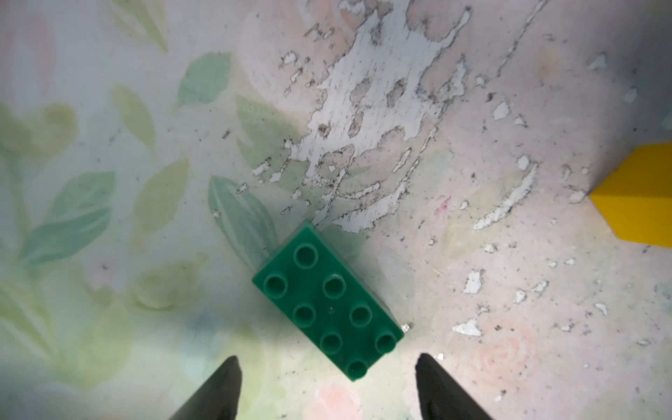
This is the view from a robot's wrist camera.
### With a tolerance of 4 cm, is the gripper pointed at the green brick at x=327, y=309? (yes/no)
Yes.

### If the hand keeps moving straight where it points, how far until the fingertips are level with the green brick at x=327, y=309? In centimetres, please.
0.7 cm.

